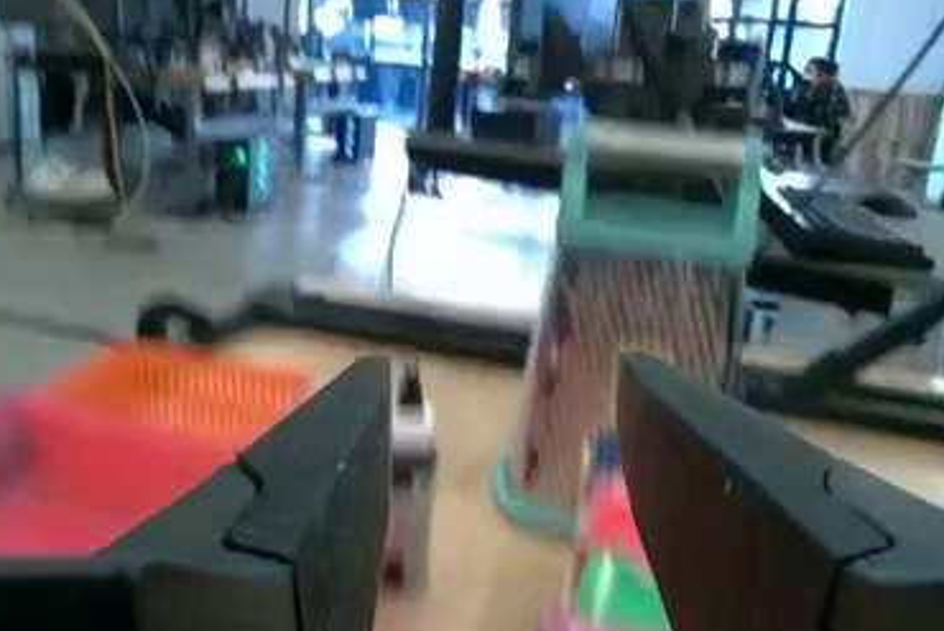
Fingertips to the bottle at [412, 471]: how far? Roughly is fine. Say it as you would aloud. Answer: thirty-two centimetres
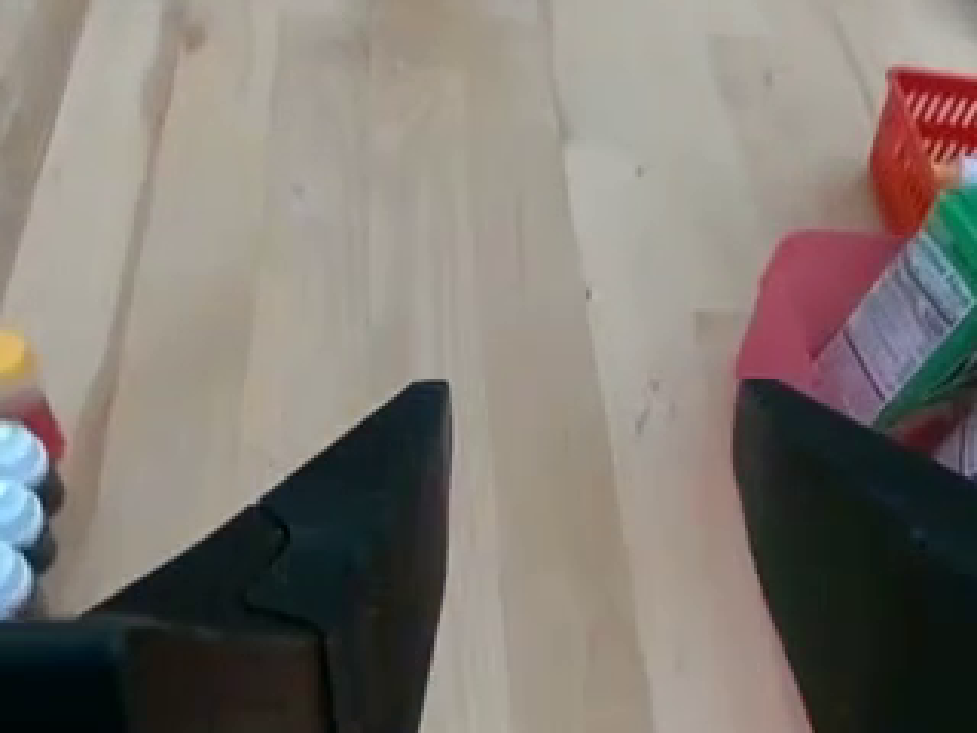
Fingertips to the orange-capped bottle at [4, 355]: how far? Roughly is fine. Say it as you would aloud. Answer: twenty-four centimetres
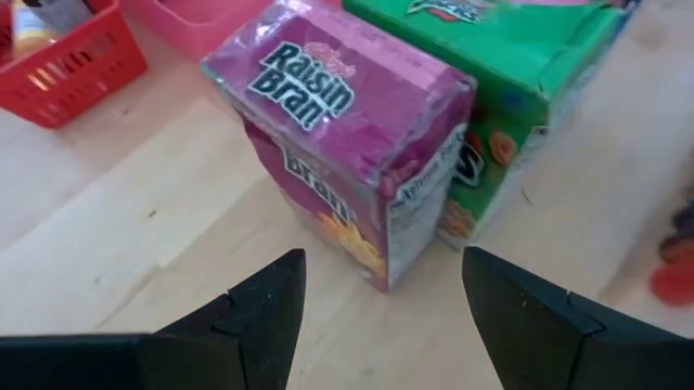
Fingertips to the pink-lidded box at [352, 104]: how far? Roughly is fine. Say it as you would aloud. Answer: five centimetres
